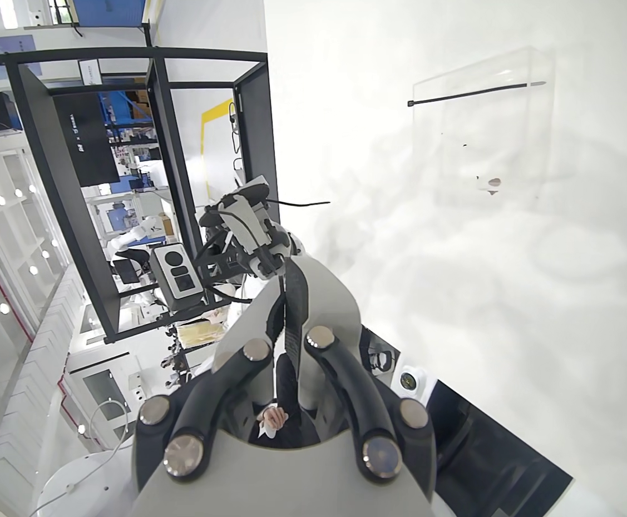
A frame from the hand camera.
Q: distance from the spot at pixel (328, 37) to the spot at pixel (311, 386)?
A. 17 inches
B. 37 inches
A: A.
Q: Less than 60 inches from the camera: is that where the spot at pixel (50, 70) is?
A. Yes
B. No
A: B.
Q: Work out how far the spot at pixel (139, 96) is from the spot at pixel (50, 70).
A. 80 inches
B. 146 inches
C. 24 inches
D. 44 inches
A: D.
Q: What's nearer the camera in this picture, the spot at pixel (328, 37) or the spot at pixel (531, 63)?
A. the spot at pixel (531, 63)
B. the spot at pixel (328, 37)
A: A.
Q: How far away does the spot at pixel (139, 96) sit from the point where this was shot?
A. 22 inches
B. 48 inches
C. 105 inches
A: C.
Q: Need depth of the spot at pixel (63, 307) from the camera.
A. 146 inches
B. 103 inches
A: A.
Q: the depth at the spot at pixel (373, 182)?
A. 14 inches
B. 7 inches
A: A.
